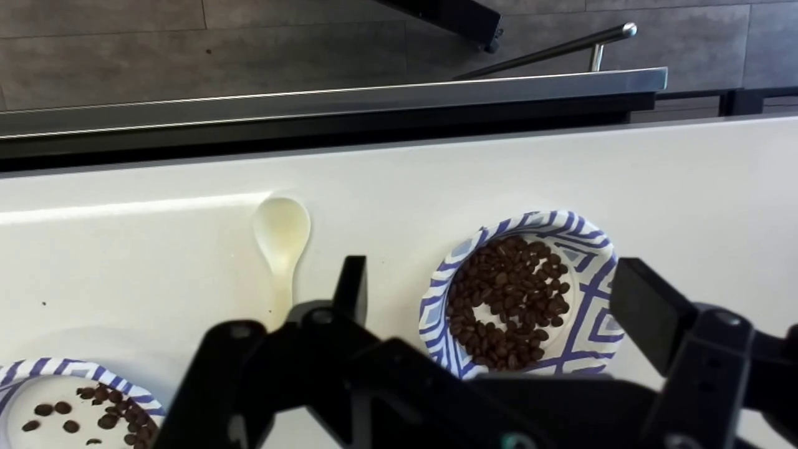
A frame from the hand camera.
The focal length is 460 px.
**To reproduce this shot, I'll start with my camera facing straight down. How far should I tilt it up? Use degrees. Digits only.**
16

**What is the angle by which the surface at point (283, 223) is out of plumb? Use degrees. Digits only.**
81

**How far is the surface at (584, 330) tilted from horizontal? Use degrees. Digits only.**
62

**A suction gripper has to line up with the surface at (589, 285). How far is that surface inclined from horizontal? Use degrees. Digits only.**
65

